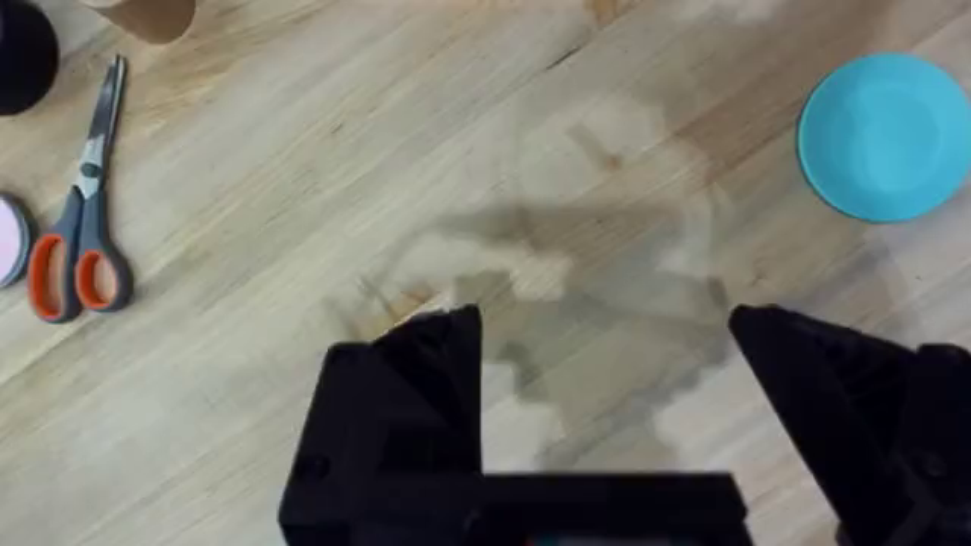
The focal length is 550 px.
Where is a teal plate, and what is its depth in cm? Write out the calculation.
Position in the image: (885, 135)
Opposite edges: (883, 53), (883, 222)
Apparent span = 222 - 53 = 169 px
Real span: about 11.6 cm
Depth = focal length * real span / apparent span = 550 * 11.6 / 169 = 37.8 cm
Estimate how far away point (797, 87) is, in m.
0.39
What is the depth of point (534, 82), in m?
0.41
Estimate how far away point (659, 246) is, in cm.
39.7
